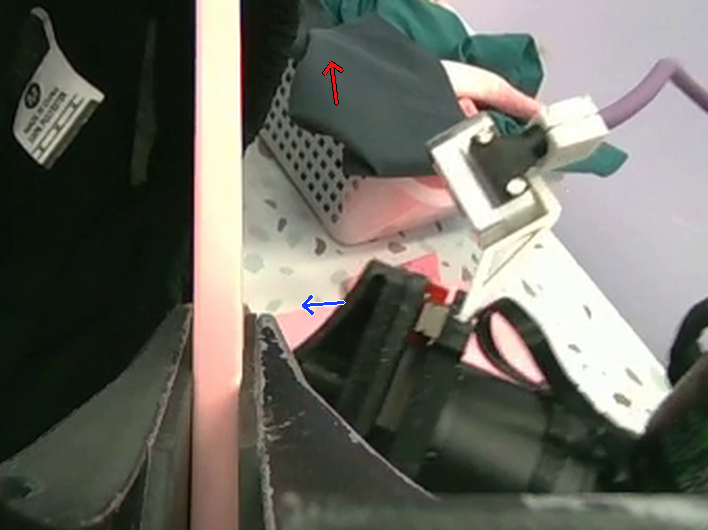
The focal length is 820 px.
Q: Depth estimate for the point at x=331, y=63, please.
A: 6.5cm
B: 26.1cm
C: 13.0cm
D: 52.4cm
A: D
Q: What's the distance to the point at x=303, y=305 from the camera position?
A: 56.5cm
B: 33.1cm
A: A
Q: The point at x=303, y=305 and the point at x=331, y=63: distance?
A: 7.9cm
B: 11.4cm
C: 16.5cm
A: C
